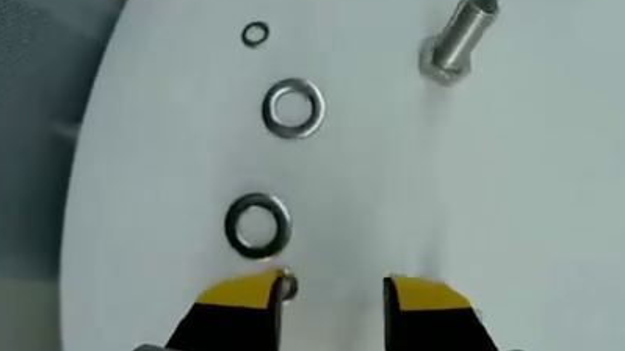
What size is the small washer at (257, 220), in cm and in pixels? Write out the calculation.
True size ~ 3.5 cm
Opposite edges: (257, 193), (257, 259)
Size in the image = 259 - 193 = 66 px
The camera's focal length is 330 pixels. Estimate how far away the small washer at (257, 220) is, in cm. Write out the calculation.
Depth = focal length * true size / size in the image = 330 * 3.5 / 66 = 17.5 cm
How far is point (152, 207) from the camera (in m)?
0.173
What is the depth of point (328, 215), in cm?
17.0
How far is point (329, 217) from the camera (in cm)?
17.0
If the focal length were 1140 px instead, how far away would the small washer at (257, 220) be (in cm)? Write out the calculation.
Depth = focal length * true size / size in the image = 1140 * 3.5 / 66 = 60.5 cm
